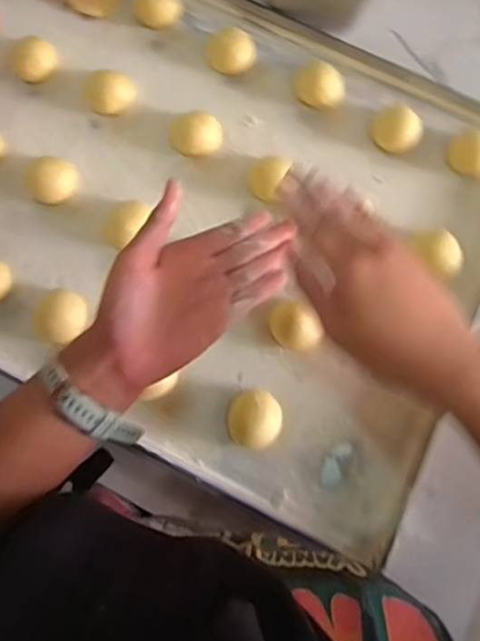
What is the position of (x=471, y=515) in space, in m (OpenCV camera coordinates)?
(0.185, 0.150, 0.490)

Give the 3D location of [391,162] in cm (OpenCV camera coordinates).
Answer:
(14.3, -14.9, 51.7)

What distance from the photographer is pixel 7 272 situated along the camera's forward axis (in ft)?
1.606

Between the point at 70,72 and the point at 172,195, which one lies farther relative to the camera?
the point at 70,72

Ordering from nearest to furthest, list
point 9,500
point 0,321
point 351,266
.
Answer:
point 351,266 < point 9,500 < point 0,321

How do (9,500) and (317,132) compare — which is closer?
(9,500)

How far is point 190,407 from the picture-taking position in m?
0.495

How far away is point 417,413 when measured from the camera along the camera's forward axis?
0.496 m

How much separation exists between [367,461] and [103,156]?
13.99 inches

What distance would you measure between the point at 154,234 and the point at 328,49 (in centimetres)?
31.5

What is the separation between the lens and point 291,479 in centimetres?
49.8

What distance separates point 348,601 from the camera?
0.297 m

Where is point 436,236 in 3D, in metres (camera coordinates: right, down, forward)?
(0.169, -0.073, 0.483)

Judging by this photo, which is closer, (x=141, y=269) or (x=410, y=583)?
(x=141, y=269)

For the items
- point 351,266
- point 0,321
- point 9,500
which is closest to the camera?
point 351,266

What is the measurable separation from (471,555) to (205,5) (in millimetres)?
540

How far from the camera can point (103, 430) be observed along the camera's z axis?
0.372 metres

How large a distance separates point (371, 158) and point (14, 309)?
1.154 ft

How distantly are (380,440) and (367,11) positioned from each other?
0.406 m

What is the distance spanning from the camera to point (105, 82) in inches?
19.26

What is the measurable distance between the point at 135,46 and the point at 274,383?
0.343 metres

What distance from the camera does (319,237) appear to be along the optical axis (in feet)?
1.137

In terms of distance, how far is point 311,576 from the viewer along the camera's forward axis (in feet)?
1.026
